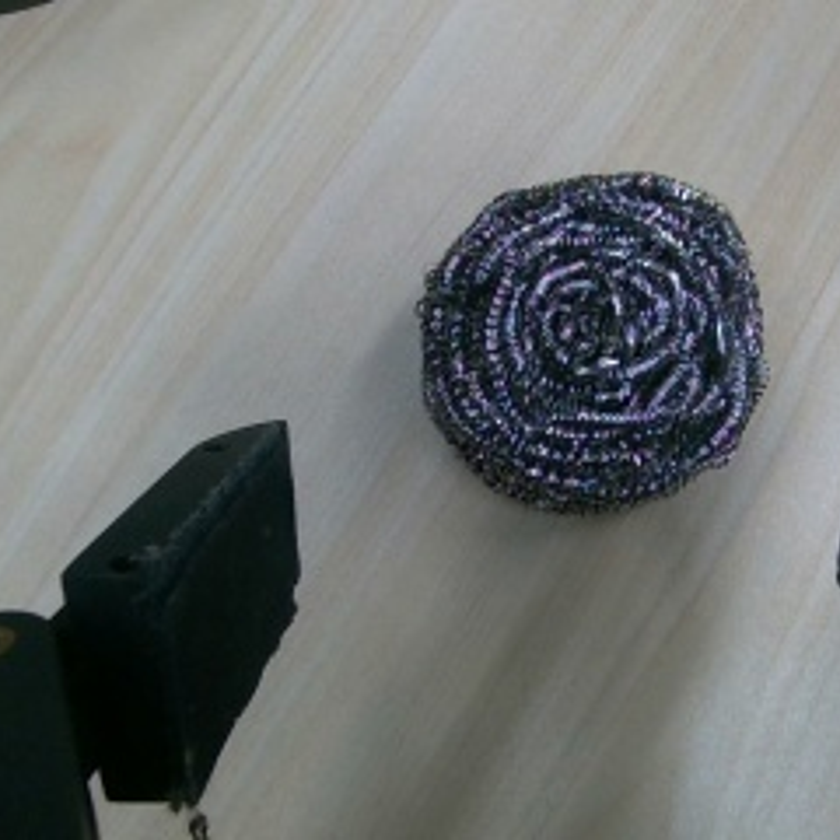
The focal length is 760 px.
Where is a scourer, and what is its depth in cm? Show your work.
Position in the image: (596, 344)
Edge pixels: (425, 361), (759, 324)
Size in the image = √((759 − 425)² + (361 − 324)²) = 336 px
Physical size ≈ 5.4 cm
Distance = focal length × physical size / size in the image = 760 × 5.4 / 336 = 12.2 cm
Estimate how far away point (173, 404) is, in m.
0.16
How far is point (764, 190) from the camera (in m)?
0.17
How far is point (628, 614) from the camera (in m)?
0.15
